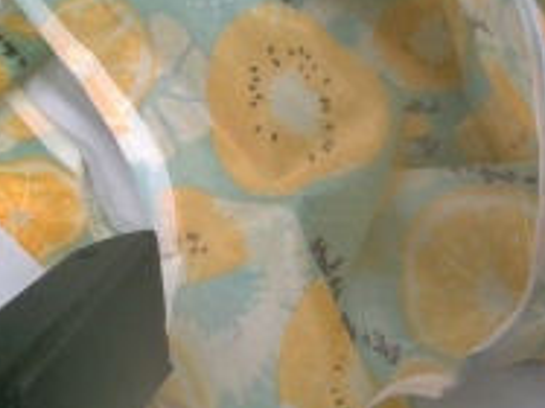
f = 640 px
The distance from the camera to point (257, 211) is 0.143 meters.
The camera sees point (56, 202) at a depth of 0.263 meters.
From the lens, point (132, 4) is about 0.170 meters away.
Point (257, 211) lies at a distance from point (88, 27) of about 0.074 meters.
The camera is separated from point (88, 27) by 0.177 meters.
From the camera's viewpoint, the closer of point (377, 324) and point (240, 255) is point (240, 255).
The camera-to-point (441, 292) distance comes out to 0.163 meters.
